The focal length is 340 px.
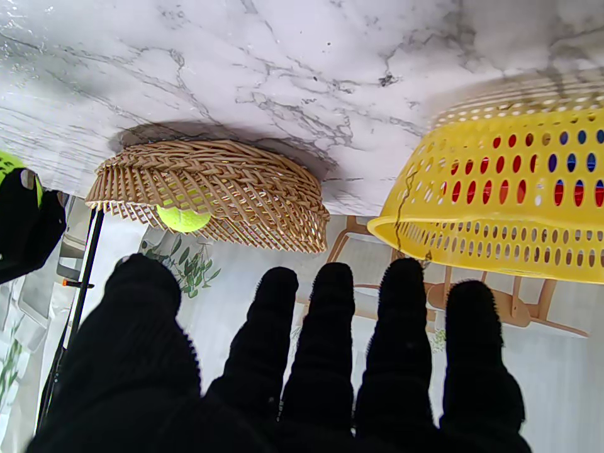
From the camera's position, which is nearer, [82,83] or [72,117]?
[82,83]

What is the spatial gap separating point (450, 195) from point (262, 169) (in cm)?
17.1

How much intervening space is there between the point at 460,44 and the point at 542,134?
5.9 centimetres

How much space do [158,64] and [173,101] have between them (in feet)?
0.15

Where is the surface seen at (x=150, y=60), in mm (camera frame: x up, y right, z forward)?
(99, -91, 211)

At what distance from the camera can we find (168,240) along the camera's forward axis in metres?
1.10

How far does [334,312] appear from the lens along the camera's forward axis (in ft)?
0.41

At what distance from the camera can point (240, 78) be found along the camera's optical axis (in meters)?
0.21

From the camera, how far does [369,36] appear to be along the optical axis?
0.15 meters

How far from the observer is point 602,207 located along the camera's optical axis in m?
0.13

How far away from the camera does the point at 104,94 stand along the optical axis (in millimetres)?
271

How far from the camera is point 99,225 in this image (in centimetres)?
111.5

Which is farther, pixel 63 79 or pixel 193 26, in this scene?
pixel 63 79

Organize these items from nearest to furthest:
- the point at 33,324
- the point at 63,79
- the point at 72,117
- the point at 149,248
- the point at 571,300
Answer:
1. the point at 63,79
2. the point at 72,117
3. the point at 571,300
4. the point at 149,248
5. the point at 33,324

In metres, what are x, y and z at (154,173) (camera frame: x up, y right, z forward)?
(0.045, -0.128, 0.302)

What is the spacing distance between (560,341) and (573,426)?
5.31 inches

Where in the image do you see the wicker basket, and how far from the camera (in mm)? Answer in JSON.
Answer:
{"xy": [207, 189], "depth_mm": 281}

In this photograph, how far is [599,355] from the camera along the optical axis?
22.17 inches

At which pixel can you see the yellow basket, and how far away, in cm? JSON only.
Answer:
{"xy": [547, 201], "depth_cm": 14.2}
